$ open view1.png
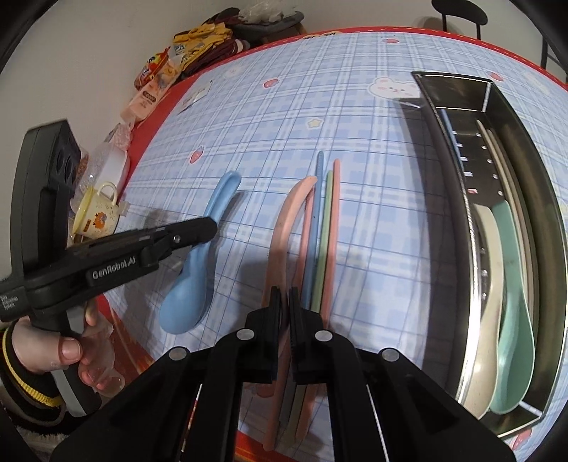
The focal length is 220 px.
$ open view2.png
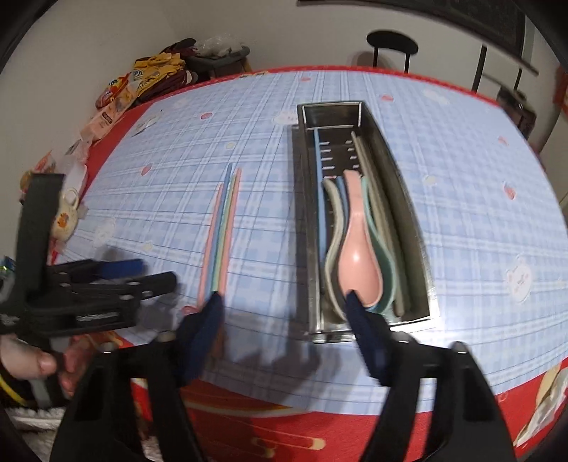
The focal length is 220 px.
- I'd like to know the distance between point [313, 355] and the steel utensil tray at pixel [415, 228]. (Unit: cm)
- 13.7 cm
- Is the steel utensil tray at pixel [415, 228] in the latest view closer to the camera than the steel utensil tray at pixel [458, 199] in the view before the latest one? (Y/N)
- N
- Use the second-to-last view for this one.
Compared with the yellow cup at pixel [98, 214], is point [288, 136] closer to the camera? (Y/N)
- Y
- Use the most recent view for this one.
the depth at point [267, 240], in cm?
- 22.3 cm
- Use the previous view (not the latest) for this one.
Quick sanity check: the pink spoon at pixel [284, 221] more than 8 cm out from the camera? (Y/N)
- Y
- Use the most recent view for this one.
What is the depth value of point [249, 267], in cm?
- 21.3 cm
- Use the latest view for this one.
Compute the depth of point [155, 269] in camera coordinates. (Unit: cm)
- 23.3 cm
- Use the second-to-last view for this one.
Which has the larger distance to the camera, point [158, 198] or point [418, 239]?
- point [158, 198]
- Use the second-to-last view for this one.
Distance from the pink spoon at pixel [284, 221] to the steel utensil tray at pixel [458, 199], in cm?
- 11.4 cm
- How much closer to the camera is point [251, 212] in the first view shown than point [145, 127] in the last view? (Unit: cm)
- 23.5 cm
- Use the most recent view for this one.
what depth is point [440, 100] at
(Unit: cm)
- 30.1 cm
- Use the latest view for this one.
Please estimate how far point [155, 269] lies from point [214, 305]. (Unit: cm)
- 18.6 cm
